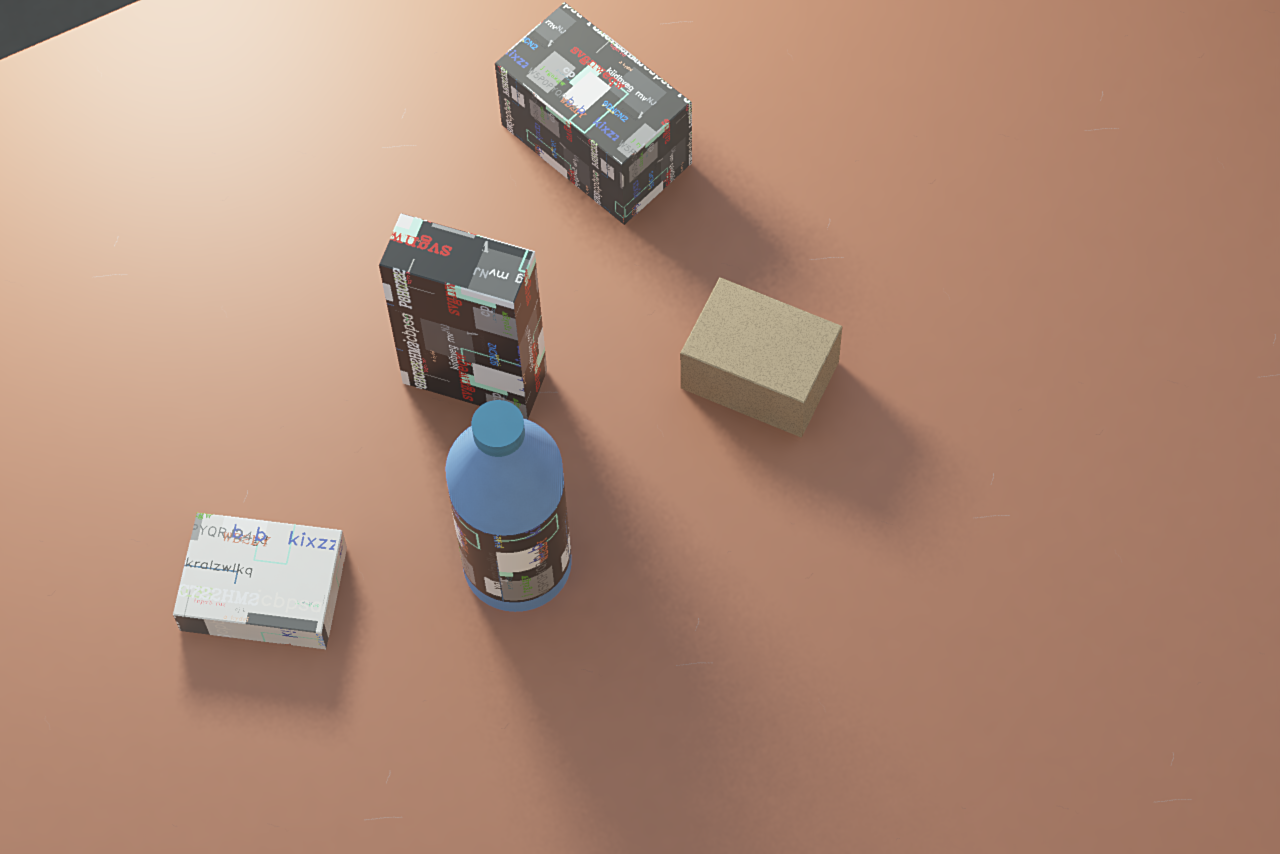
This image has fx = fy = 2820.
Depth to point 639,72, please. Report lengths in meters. 1.9 metres
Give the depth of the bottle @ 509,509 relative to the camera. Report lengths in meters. 1.6 metres
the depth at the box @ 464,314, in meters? 1.7 metres
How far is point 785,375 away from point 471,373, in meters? 0.2 metres
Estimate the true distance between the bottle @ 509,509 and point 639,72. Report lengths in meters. 0.4 metres
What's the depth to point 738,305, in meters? 1.8 metres
